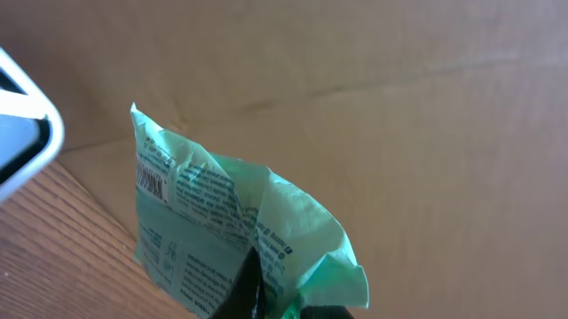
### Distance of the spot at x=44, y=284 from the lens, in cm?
22.2 centimetres.

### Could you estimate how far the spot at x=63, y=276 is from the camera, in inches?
9.3 inches.

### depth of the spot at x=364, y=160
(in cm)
28.5 centimetres.

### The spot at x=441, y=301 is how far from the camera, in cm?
46.7 centimetres.

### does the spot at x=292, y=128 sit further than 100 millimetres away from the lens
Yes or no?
Yes.

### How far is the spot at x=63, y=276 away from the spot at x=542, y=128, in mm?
432 millimetres.

